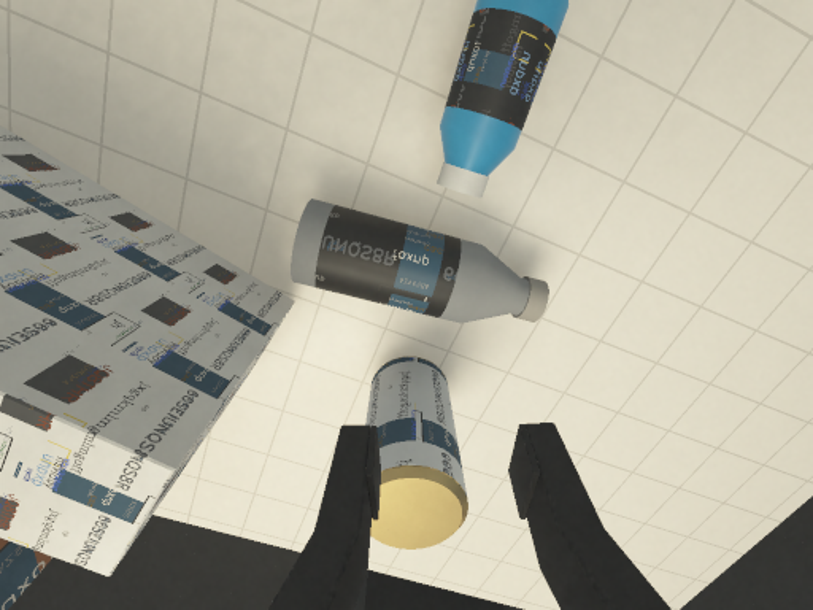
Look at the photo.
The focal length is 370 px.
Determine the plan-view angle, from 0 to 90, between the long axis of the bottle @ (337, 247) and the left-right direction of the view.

15°

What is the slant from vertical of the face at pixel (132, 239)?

0°

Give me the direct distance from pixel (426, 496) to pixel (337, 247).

15 cm

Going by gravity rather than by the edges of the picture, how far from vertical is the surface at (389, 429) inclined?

0°

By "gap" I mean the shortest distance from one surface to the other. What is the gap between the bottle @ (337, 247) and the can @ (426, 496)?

5 cm

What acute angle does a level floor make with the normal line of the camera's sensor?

67°

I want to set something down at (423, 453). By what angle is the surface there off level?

90°

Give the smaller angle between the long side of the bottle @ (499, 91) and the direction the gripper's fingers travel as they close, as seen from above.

73°

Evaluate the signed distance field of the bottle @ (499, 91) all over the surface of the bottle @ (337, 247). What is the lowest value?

3 cm

